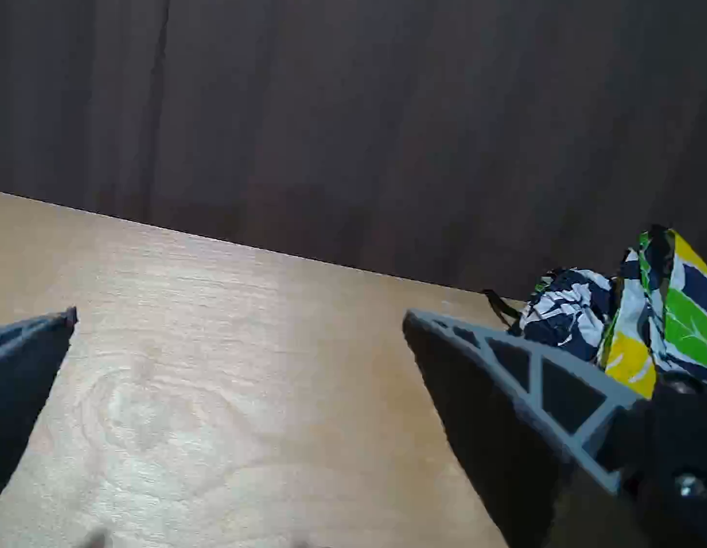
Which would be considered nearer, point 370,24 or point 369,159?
point 370,24

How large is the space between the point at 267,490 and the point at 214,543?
0.040 meters

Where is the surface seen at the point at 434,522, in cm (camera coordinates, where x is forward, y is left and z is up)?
(27.3, -4.6, -13.6)

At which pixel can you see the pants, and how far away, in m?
(684, 328), 0.361 m

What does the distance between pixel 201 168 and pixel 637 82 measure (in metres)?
0.871

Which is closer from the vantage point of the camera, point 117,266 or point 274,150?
point 117,266

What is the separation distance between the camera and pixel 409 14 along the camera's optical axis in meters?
0.790

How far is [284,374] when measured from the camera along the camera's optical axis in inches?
12.64

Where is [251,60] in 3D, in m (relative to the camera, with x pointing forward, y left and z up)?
(0.809, 0.175, 0.389)

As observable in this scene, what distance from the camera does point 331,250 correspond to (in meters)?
1.081

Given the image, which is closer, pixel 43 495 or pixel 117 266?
pixel 43 495

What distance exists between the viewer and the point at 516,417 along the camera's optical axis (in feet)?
0.269

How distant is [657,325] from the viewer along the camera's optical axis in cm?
36.4

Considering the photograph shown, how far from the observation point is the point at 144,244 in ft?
1.237

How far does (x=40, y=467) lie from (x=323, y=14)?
2.608ft

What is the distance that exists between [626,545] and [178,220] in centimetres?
104.2

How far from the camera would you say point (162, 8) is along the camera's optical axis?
735 mm

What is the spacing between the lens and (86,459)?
0.230 meters
